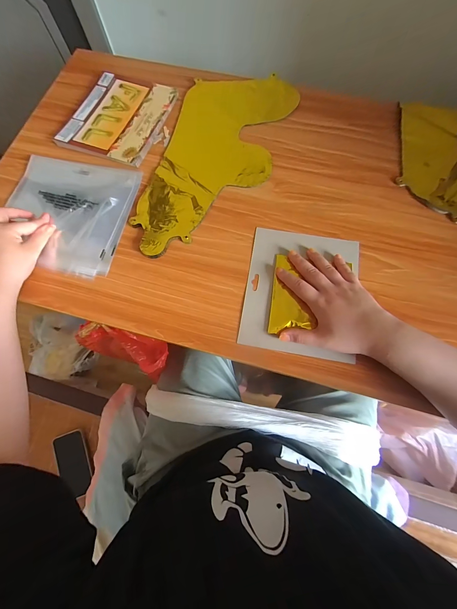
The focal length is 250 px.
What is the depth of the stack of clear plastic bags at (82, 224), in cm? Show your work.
Endpoints: (11, 194), (122, 231)
Real size: about 19.7 cm
Size in pixels = sqrt((122 - 11)^2 + (231 - 194)^2) = 117 px
Depth = focal length * real size / size in pixels = 250 * 19.7 / 117 = 42.1 cm
